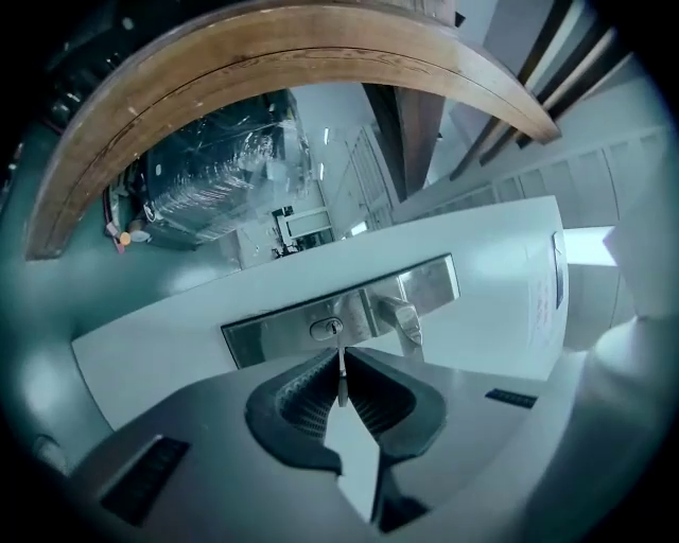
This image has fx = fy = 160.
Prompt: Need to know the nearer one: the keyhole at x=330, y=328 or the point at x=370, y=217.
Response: The keyhole at x=330, y=328.

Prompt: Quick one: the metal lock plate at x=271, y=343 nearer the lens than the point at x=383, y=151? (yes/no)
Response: Yes.

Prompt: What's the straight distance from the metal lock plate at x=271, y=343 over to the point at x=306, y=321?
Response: 52 mm.

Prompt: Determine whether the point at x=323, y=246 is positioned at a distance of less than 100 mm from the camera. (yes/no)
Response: No.

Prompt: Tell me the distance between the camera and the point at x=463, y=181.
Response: 1169 mm.

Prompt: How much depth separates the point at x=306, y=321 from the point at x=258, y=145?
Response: 317 mm.

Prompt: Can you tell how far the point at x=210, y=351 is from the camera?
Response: 172 mm.

